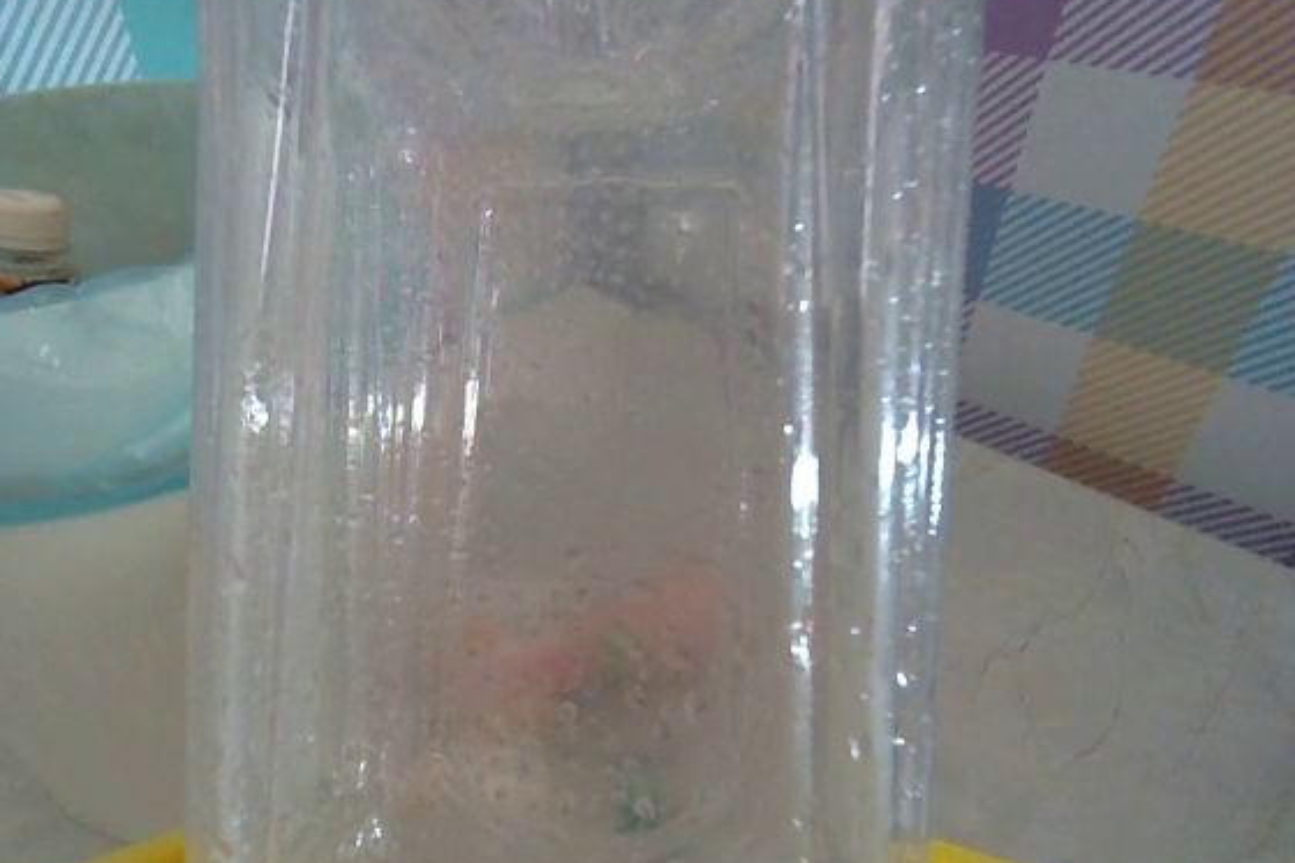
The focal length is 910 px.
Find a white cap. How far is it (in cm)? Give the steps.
Location: (17, 220)
Opposite edges: (23, 190), (23, 251)
Apparent size = 251 - 190 = 61 px
True size ~ 2.5 cm
Distance = focal length * true size / apparent size = 910 * 2.5 / 61 = 37.3 cm
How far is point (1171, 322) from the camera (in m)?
0.627
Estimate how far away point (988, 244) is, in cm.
69.1
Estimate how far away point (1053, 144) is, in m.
0.628
